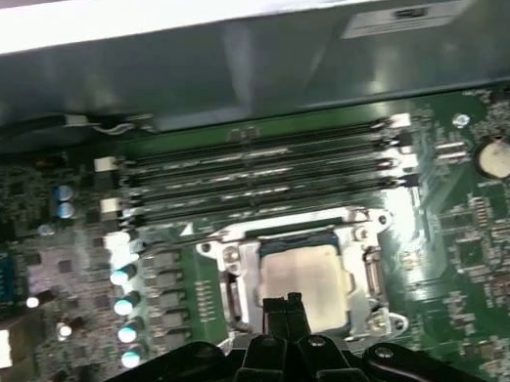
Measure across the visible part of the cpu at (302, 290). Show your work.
Real span ≈ 4.7 cm
Edge pixels: (259, 294), (351, 286)
Apparent span = √((351 − 259)² + (294 − 286)²) = 92 px
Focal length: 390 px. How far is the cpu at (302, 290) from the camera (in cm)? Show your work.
Depth = focal length × real span / apparent span = 390 × 4.7 / 92 = 19.9 cm
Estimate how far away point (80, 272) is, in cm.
20.2
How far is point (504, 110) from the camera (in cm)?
21.2
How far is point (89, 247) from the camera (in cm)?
20.3
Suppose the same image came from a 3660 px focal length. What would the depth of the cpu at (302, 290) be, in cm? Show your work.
Depth = focal length × real span / apparent span = 3660 × 4.7 / 92 = 187.0 cm
